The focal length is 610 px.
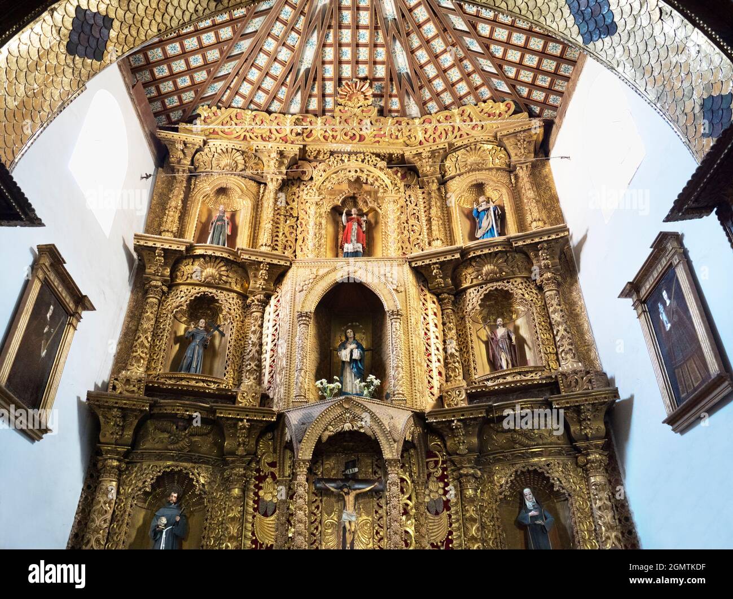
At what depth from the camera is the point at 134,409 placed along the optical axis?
11.0 meters

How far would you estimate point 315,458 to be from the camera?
1148 centimetres

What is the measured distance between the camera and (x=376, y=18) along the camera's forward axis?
15042 mm

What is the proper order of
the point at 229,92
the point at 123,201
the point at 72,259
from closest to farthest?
1. the point at 72,259
2. the point at 123,201
3. the point at 229,92

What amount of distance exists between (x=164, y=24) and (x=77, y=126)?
3887 millimetres

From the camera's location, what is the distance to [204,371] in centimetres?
1289

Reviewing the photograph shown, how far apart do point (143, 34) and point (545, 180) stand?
32.0 ft

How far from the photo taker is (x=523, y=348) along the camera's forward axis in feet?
41.9

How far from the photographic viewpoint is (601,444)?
10.5m

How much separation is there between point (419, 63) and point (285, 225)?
5436mm

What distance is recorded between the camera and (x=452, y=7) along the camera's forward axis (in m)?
14.3

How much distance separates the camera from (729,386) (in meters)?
7.18

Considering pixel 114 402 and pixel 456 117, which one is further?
pixel 456 117

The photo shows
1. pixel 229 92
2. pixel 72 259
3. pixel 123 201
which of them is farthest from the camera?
pixel 229 92

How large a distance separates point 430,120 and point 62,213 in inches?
366

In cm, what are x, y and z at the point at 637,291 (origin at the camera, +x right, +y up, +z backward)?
(440, 14, -983)

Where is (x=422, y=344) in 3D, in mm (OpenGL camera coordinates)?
(1173, -936, -12741)

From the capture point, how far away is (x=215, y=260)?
13.6 metres

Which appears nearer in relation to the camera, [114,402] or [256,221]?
[114,402]

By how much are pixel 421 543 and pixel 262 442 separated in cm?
350

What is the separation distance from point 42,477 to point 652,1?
33.9 ft

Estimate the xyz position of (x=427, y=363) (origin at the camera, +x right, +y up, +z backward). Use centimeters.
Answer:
(127, -133, -1262)

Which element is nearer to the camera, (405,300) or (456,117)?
(405,300)
